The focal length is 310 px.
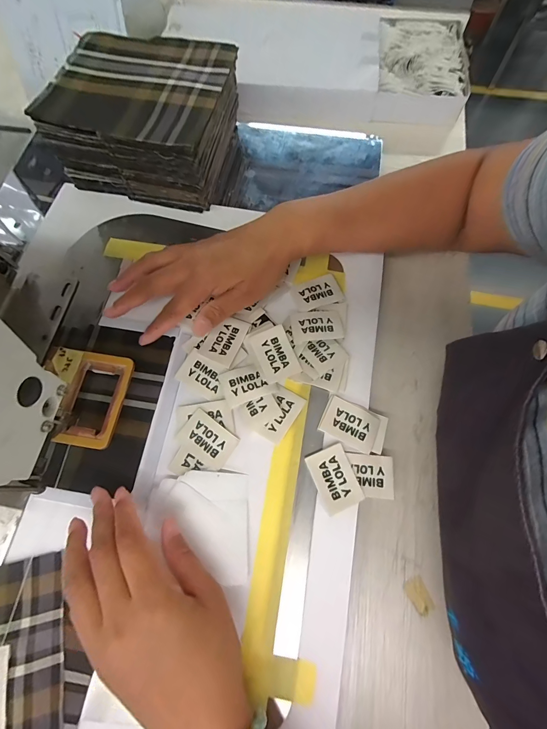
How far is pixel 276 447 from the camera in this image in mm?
276

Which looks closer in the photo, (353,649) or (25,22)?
(353,649)

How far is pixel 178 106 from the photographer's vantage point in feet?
0.980

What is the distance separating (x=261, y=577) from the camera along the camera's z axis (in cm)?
24.5

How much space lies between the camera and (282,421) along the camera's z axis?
0.921 ft

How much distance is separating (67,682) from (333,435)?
266 mm

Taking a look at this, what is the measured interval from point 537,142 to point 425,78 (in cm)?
26.3

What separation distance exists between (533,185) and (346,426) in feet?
0.783

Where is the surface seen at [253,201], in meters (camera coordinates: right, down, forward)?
(-0.024, -0.194, 0.371)

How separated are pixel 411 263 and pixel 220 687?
0.404 metres

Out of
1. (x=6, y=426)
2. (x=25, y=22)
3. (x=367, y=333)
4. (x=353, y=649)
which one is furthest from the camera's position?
(x=25, y=22)

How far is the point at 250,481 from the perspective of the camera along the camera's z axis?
268 mm

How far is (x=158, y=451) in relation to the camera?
0.276 m

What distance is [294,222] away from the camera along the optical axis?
29.2 cm

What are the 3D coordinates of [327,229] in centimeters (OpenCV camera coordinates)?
(5.2, -12.8, 29.6)

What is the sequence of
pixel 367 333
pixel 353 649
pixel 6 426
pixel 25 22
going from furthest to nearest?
pixel 25 22 → pixel 367 333 → pixel 353 649 → pixel 6 426

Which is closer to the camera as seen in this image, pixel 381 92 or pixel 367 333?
pixel 367 333

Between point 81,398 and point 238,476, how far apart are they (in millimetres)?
167

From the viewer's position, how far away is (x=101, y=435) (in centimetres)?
26.3

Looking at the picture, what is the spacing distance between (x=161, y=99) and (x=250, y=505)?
38.9 centimetres

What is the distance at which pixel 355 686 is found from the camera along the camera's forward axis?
0.753ft

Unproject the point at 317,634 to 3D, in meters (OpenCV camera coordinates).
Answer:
(0.034, 0.206, 0.238)

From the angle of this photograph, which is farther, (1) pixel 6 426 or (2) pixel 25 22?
(2) pixel 25 22
